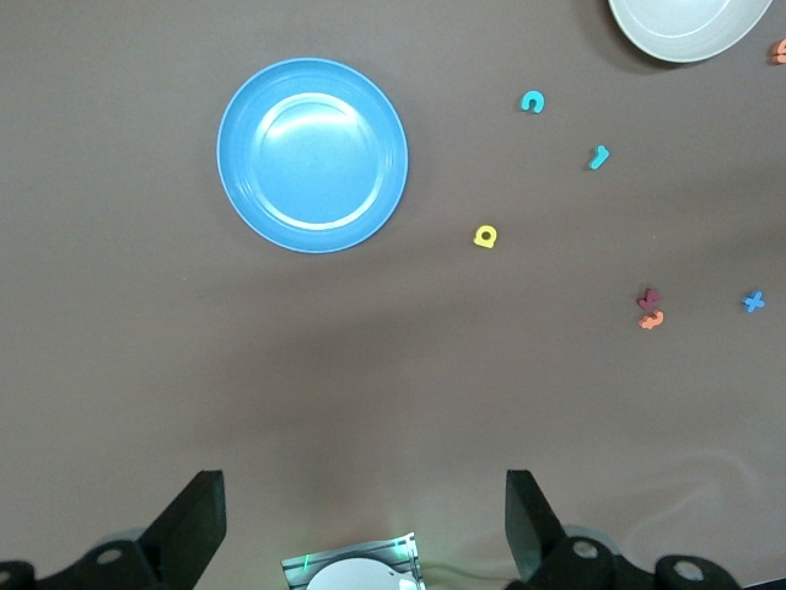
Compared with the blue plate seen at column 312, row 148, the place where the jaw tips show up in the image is lower.
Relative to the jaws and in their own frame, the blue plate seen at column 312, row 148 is 8.1 cm left, 19.5 cm up and 36.4 cm forward.
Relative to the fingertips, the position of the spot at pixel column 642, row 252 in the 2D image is higher.
